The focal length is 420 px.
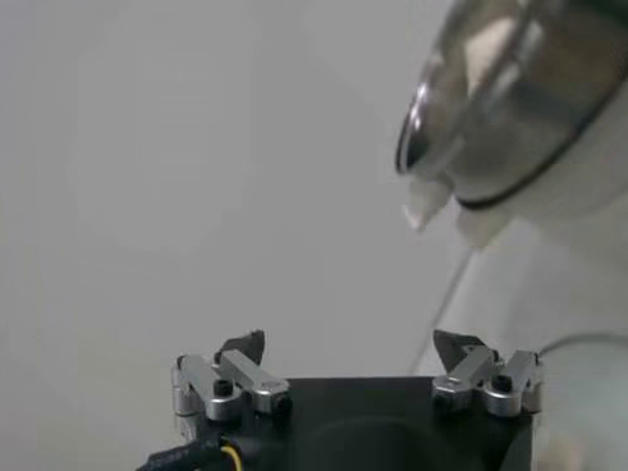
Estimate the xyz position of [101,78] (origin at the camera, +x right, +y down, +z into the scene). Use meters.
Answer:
(-0.329, -0.242, 0.660)

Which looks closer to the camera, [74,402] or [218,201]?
[218,201]

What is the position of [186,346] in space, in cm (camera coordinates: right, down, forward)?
(-22.0, 19.0, 72.7)

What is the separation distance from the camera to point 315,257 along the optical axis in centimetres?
69.6

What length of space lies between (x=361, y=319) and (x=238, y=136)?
0.361 m

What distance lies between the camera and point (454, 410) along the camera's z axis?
0.150m

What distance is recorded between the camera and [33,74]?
26.17 inches

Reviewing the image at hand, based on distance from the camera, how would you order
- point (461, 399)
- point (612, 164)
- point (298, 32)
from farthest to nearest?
point (298, 32) → point (612, 164) → point (461, 399)

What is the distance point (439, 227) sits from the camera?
0.685m

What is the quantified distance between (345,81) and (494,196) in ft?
1.280

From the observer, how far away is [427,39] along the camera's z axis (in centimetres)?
63.3

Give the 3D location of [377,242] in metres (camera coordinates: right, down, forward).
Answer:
(0.106, 0.012, 0.690)

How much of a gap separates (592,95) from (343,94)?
45.1 centimetres

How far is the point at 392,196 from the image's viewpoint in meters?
0.677

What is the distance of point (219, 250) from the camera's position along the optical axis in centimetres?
69.8

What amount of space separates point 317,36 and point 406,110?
0.175m

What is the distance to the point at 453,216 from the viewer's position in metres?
0.683

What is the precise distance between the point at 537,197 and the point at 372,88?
407 mm

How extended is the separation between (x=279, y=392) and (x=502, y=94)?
21.0 centimetres

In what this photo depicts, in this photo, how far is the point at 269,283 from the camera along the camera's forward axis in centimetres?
70.5

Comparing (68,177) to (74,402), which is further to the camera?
(74,402)

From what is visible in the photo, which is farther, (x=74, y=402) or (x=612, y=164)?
(x=74, y=402)

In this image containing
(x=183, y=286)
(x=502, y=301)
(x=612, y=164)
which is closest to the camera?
(x=612, y=164)
